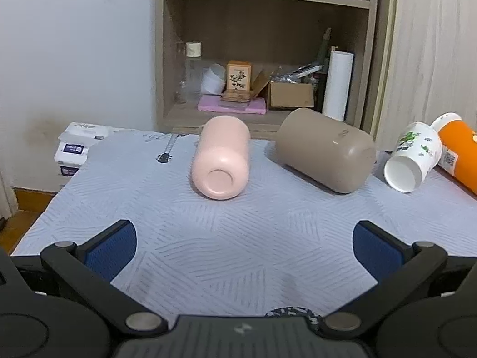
Compared to 4 cm, is the pink cup at <220, 168> wider? True or false?

True

Camera-to-orange paper cup at <469, 159> range?

38.6 cm

